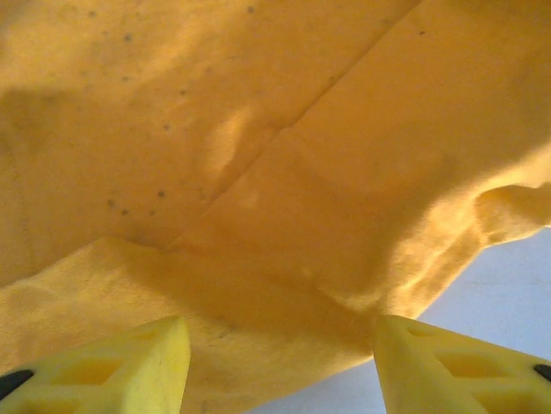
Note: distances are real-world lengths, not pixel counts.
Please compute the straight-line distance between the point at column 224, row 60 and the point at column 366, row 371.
14.6 cm
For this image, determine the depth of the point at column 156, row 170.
14.5 cm
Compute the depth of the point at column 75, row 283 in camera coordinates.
13.1 cm
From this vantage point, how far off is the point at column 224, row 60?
15.0 cm
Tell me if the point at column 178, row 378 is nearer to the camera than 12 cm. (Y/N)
Y
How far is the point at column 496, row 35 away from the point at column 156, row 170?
15.8 cm
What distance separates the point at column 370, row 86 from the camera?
14.8 cm
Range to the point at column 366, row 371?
14.0 cm
